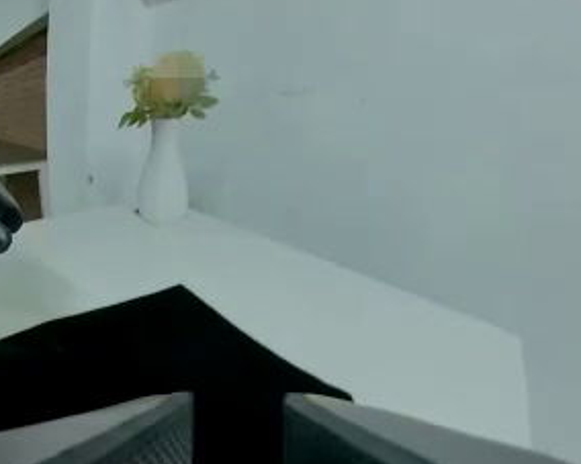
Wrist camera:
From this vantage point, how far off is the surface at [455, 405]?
Around 260 mm.
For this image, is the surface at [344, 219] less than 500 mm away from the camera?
No.
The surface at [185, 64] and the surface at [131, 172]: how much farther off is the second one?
Around 520 mm.
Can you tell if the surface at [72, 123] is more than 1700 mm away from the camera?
No.
